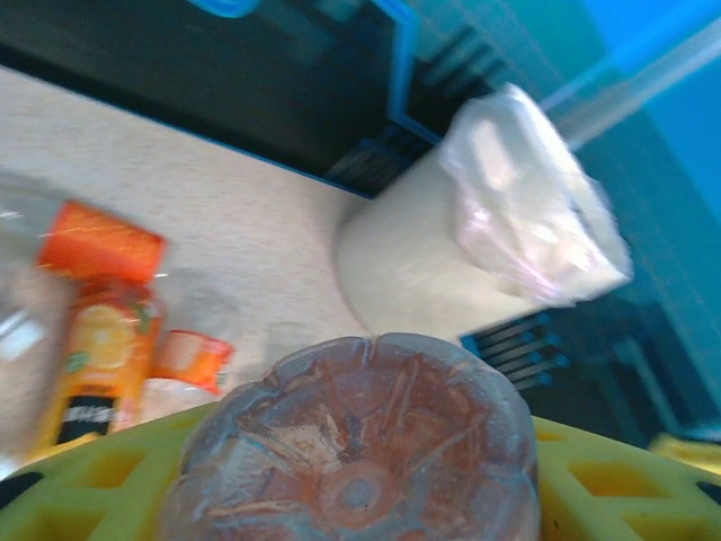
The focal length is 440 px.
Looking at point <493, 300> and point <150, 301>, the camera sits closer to point <150, 301>.
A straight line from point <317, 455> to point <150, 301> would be 30.3 centimetres long.
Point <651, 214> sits 65.7 centimetres from the camera.
